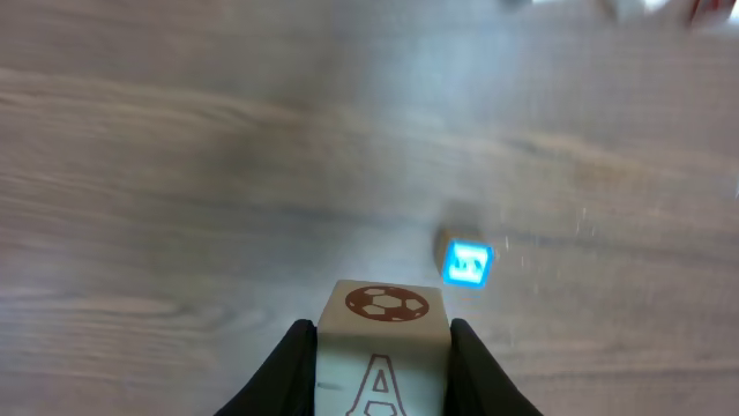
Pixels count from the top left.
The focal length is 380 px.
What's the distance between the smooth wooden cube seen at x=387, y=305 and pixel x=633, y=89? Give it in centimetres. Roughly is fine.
25
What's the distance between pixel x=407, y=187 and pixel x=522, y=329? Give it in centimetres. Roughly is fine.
15
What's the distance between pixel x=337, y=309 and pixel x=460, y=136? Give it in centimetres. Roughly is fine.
19
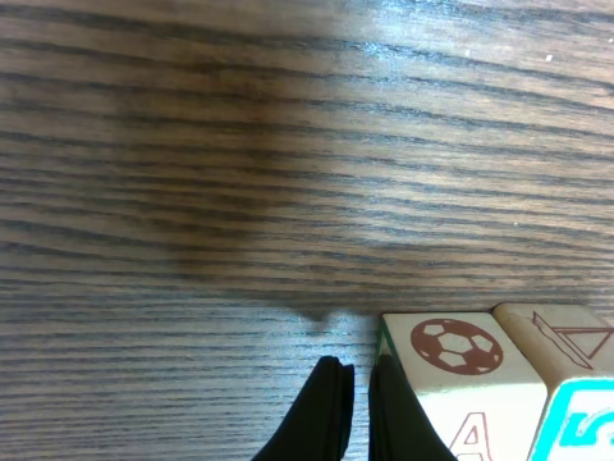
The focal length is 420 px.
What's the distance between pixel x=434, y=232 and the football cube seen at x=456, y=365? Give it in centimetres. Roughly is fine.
3
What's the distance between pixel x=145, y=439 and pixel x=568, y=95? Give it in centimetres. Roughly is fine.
14
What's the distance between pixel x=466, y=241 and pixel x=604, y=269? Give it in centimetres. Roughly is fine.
4
